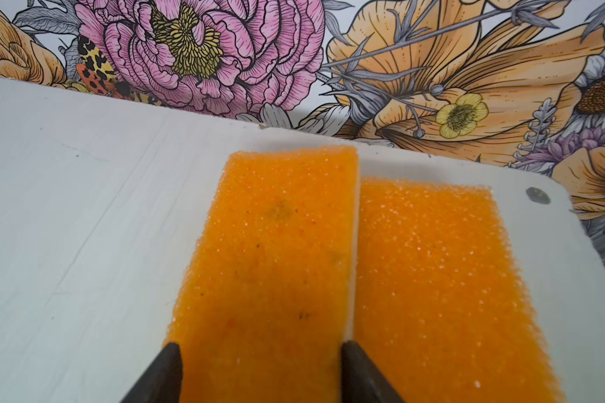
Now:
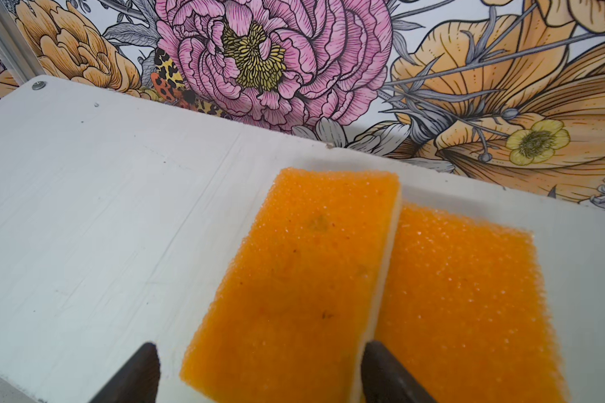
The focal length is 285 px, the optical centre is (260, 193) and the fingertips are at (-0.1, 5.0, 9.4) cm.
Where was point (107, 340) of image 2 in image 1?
[1, 368]
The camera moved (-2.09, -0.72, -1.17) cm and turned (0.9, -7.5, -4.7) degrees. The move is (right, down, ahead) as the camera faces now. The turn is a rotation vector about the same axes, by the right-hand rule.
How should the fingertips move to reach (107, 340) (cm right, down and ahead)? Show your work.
In image 1: (1, 368)
Lens distortion: small
With the camera's turn undone = (1, 368) rotated by (-0.9, 7.5, 4.7) degrees = (49, 337)
Parallax in x = 49 - 107 = -58 px
Pixels from centre = 49 - 260 = -211 px
Depth = (focal length × move right - pixels from centre × move ahead) / parallax = (285 × (-2.09) - (-211) × (-1.17)) / (-58) = (-595.65 - 246.87) / (-58) = -842.52 / (-58) = 14.5 cm
Right of the camera ≈ -7.8 cm
Down from the camera ≈ 6.9 cm
From the fingertips = (right, down, depth) - fingertips = (-7.8, 6.9, 14.5) - (-0.1, 5.0, 9.4) = (-7.7, 1.9, 5.1) cm
Between the fingers? no
